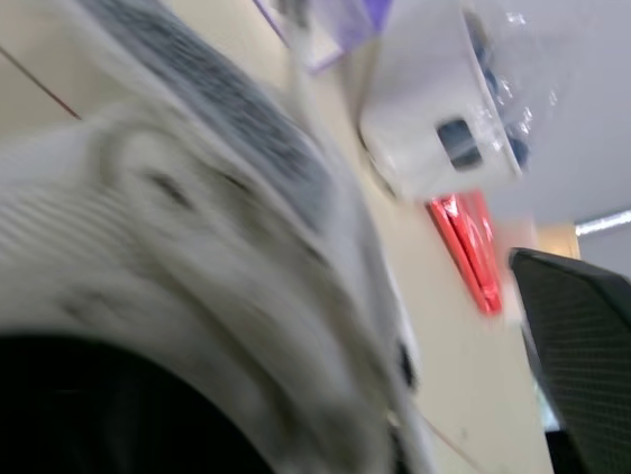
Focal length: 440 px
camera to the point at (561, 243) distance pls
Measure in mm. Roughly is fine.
614 mm.

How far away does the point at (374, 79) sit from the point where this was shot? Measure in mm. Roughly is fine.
362 mm.

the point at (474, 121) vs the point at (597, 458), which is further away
The point at (474, 121).

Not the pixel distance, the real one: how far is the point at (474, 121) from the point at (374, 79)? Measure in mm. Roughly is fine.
100 mm.

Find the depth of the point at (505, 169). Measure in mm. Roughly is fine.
323 mm.

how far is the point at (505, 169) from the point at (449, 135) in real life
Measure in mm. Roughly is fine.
50 mm.

